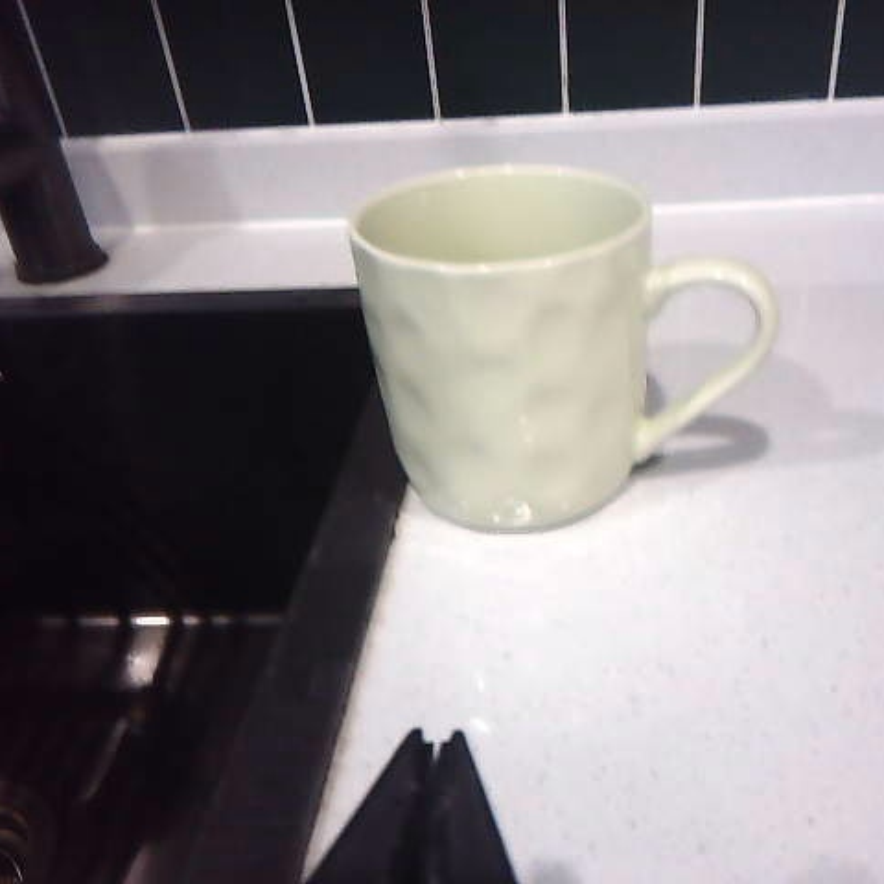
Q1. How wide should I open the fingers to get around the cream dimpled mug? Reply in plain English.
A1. The width of the cream dimpled mug is 12.0 cm.

